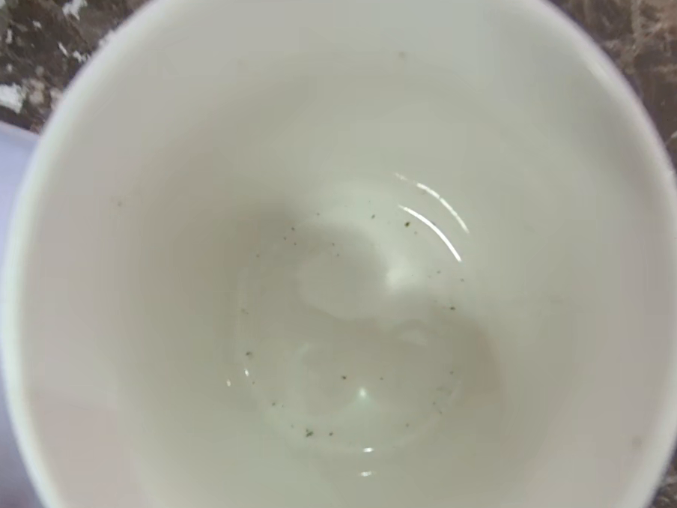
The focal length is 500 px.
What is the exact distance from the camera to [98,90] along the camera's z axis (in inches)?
2.67

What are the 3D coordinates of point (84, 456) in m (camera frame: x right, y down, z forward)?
(-0.034, 0.026, 0.066)

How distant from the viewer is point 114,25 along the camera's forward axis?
0.213 m

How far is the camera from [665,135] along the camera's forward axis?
19.6 cm

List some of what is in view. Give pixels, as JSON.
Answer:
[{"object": "lavender cup", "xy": [350, 311]}]

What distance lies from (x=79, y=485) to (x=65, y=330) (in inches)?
0.77

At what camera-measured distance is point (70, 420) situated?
2.62 inches

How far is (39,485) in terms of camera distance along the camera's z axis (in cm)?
6.0

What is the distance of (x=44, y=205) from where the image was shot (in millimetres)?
67

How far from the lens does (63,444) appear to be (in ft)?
0.210

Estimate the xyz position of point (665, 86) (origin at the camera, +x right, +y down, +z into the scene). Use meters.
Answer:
(0.126, -0.059, 0.198)

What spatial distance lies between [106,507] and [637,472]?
67 millimetres

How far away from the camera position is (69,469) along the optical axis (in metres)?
0.063
